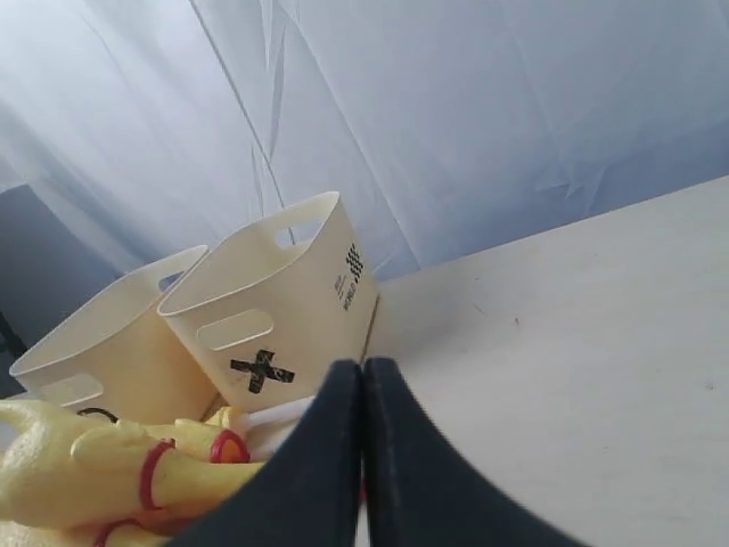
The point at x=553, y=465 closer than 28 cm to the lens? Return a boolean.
False
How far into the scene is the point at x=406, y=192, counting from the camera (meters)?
About 0.830 m.
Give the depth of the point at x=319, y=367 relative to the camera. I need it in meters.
About 0.554 m.
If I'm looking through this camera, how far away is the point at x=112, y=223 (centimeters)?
About 106.7 cm.
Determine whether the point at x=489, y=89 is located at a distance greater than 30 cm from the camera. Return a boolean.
True
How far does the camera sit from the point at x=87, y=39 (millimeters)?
About 866 mm.
